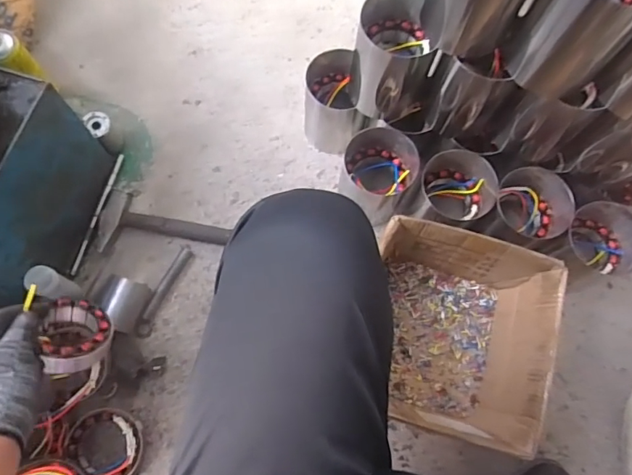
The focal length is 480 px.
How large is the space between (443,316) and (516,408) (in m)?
0.191

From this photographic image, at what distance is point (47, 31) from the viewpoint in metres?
1.003

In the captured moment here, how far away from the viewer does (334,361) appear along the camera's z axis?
384mm

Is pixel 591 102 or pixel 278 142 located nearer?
pixel 591 102

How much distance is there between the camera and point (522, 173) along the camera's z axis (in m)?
0.818

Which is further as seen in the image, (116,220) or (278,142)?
(278,142)

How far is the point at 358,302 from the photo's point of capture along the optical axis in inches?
15.29

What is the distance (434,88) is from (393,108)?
0.235 ft

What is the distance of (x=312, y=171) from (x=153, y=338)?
42.7cm

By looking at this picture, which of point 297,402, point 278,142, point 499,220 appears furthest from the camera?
point 278,142

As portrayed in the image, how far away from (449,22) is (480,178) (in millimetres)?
270

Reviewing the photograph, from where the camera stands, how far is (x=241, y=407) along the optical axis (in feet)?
1.234

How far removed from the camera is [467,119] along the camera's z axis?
0.775m

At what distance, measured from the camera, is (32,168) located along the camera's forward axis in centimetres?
69.3

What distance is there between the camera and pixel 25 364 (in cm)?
46.2

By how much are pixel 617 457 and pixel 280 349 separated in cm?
72.6

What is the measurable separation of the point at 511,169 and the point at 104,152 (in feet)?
2.355

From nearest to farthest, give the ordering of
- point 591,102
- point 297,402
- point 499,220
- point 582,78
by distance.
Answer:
point 297,402, point 582,78, point 591,102, point 499,220

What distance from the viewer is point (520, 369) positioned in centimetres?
73.3

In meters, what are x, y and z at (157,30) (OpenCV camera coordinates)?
(-0.339, -0.440, 1.020)

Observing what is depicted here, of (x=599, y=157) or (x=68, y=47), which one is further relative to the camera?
(x=68, y=47)

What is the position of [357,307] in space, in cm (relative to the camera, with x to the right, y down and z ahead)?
(3.4, 5.7, 38.9)

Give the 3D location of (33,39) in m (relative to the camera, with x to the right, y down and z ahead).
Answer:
(-0.583, -0.406, 0.979)
